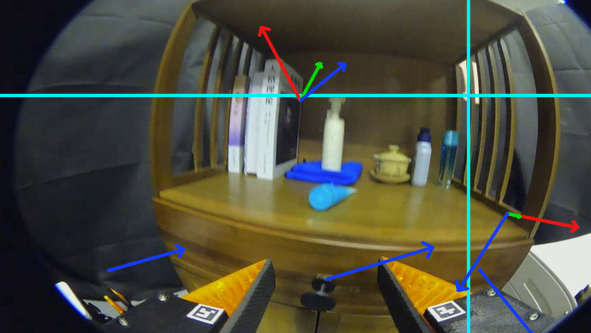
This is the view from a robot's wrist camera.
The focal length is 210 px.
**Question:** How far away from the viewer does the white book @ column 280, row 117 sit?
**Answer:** About 40.9 cm

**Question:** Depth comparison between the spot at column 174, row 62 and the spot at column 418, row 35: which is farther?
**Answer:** The spot at column 418, row 35

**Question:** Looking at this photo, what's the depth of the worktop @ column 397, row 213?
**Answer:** About 25.4 cm

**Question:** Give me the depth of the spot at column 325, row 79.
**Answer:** About 51.5 cm

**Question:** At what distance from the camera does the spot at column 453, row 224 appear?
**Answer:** About 20.5 cm

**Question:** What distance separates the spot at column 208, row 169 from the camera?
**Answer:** About 40.1 cm

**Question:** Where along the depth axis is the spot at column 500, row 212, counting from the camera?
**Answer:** About 21.1 cm

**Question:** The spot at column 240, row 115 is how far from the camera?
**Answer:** About 42.1 cm

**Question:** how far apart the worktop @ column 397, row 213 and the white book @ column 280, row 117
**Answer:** About 28.8 cm

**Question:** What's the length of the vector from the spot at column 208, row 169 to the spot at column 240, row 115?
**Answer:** About 14.0 cm

